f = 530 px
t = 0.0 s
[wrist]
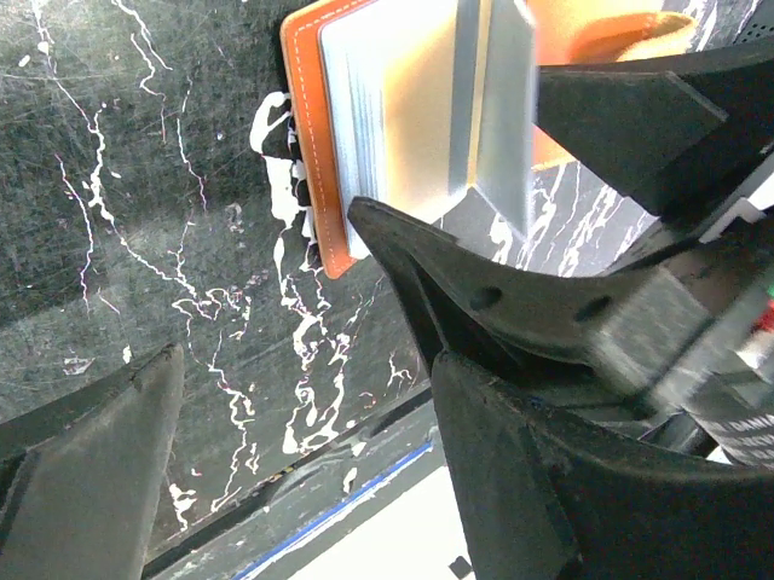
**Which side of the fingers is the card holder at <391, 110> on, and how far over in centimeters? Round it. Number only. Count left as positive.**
-3

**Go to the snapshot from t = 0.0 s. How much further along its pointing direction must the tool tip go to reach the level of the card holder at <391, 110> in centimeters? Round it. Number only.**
8

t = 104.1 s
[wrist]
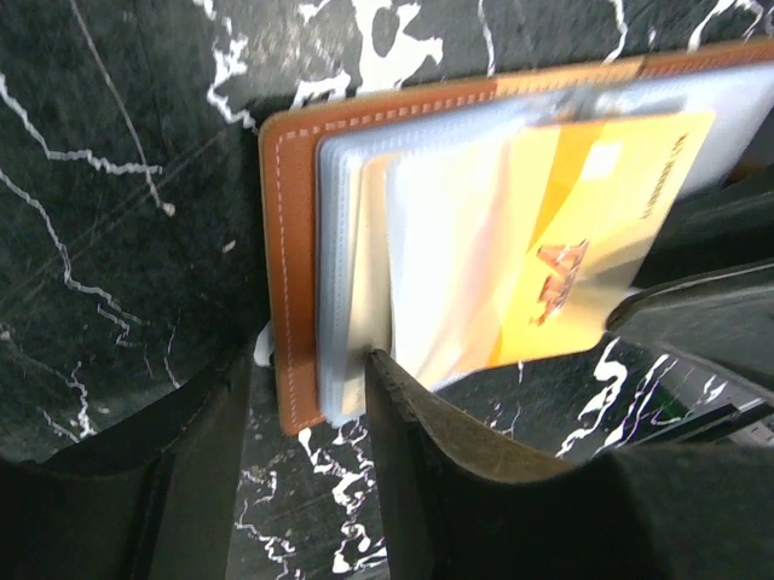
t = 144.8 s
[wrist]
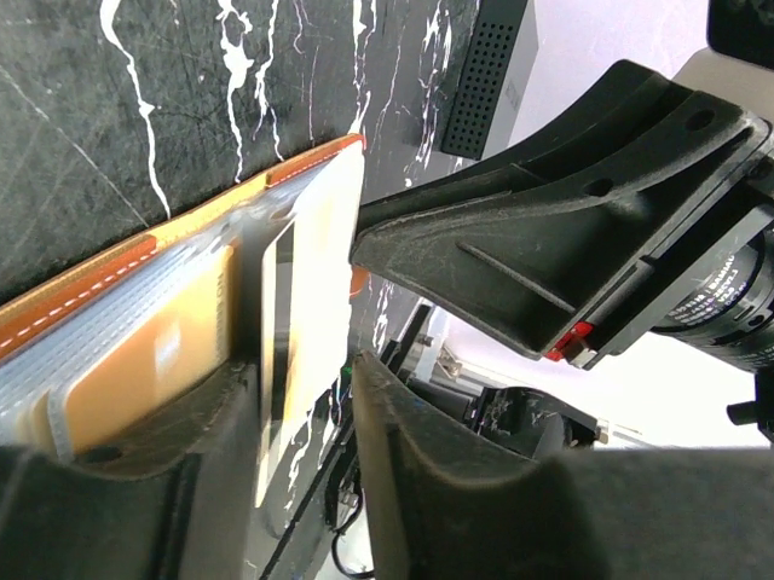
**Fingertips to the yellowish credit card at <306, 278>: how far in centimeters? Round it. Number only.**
2

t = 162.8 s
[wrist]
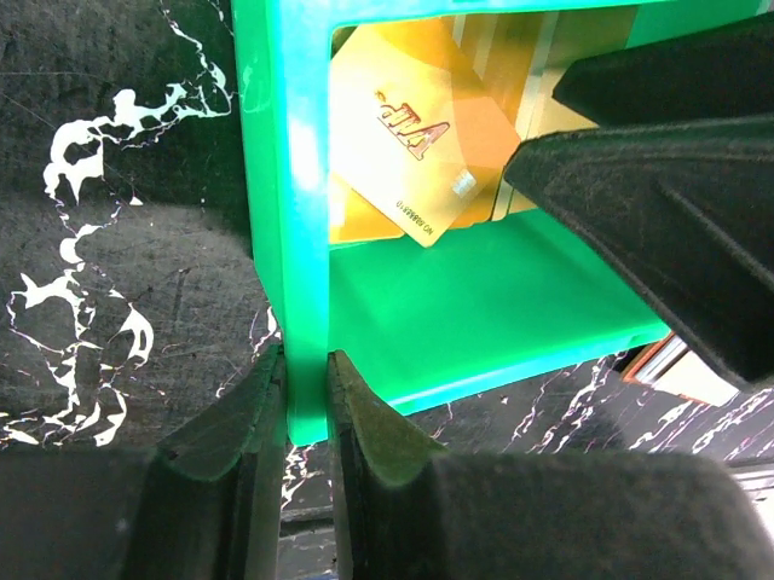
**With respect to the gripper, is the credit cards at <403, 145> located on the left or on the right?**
right

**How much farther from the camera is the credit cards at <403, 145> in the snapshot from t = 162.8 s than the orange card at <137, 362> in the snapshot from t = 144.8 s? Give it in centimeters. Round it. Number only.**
8

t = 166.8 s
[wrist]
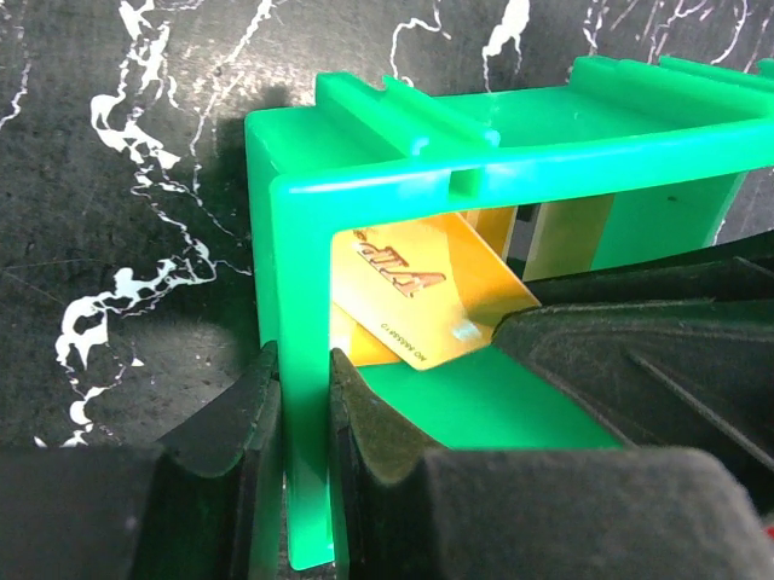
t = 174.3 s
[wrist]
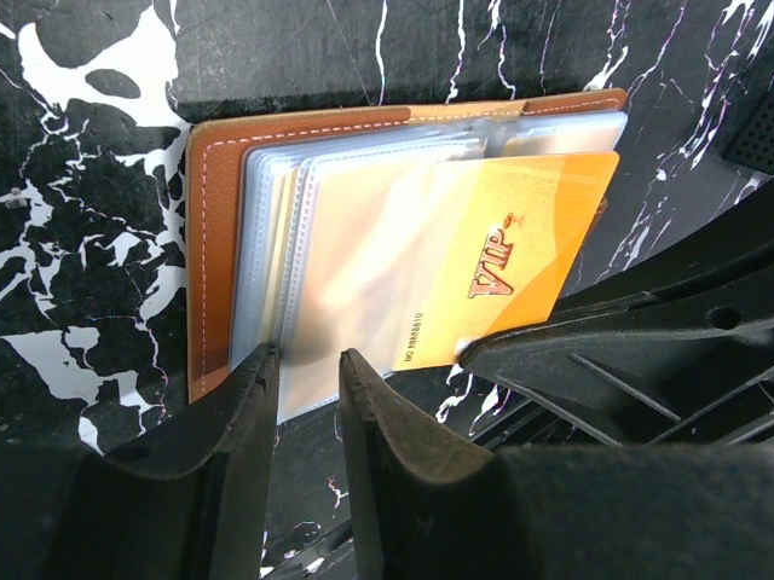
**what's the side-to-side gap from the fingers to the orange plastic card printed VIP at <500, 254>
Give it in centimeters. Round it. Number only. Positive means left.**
-6

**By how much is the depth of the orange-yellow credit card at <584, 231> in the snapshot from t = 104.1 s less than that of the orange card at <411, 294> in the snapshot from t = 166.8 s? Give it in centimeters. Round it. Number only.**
4

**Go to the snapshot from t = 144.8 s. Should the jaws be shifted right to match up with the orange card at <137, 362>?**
nope

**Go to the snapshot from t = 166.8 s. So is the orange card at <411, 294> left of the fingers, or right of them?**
right

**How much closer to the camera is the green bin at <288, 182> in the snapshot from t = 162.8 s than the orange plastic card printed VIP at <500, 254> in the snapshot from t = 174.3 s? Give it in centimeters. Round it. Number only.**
6

